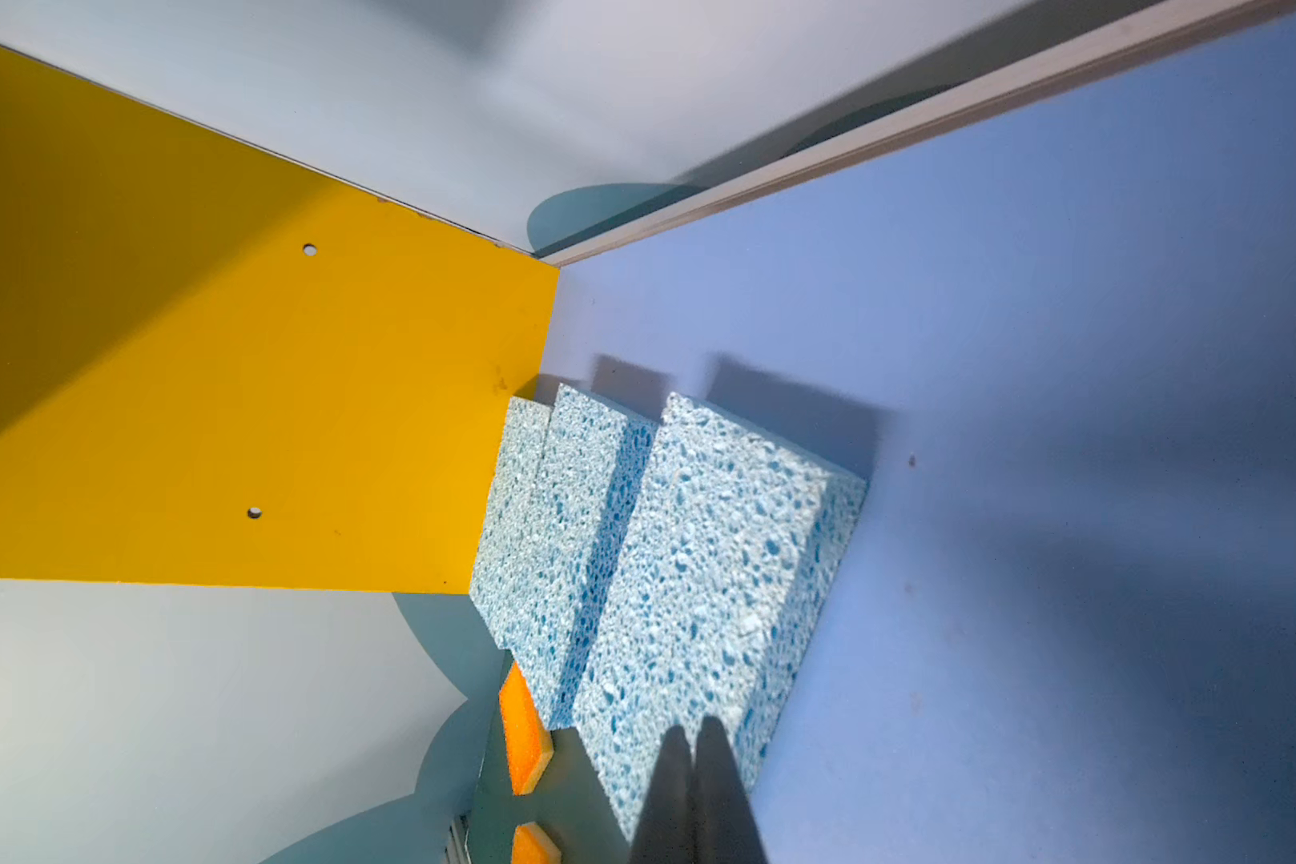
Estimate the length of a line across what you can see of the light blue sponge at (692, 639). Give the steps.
Actual size ≈ 12.4 cm
Endpoints: (621, 826), (771, 436)
Apparent size = √((771 − 621)² + (826 − 436)²) = 418 px
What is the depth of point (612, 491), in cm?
20.4
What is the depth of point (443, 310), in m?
0.310
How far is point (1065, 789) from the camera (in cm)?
8.9
